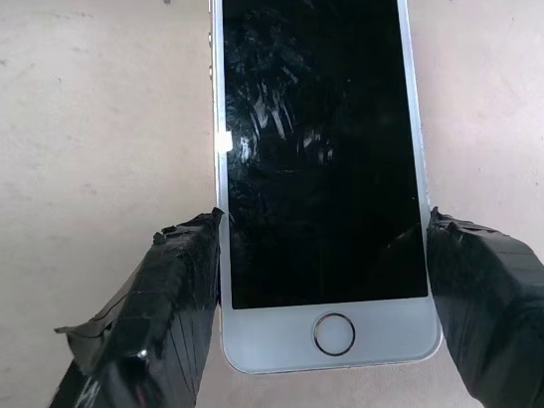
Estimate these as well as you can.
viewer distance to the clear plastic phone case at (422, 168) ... not in frame
